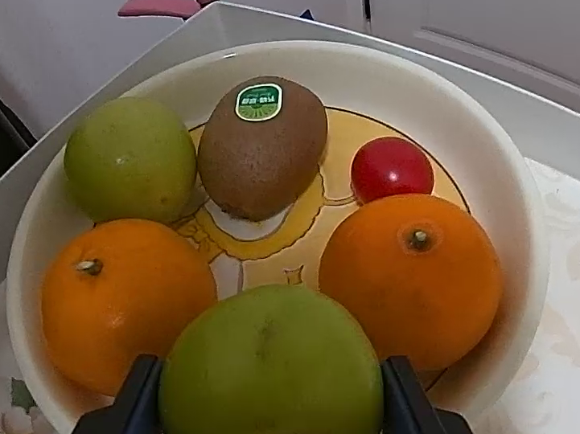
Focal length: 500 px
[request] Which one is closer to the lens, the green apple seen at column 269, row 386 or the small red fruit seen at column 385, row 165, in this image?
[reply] The green apple.
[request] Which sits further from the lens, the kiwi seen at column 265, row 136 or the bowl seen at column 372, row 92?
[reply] The bowl.
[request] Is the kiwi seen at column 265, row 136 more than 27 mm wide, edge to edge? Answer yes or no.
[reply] Yes.
